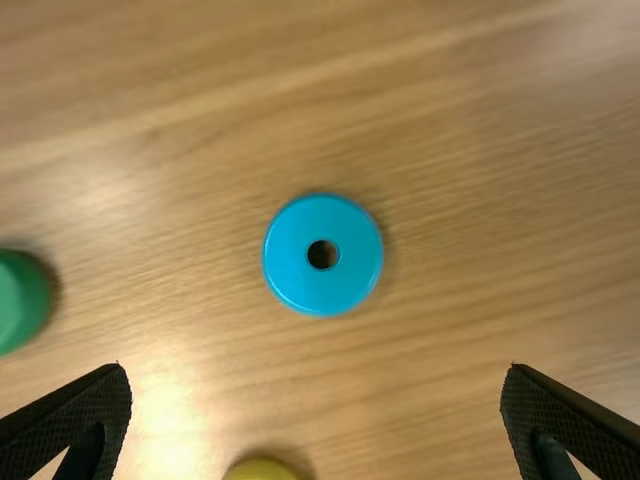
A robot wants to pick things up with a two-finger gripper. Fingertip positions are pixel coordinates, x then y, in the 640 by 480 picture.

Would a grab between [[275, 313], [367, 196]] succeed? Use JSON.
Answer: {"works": true}

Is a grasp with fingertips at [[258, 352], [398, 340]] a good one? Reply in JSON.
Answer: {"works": false, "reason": "misses"}

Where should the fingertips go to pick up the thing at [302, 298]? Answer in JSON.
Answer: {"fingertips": [[250, 228], [396, 279]]}

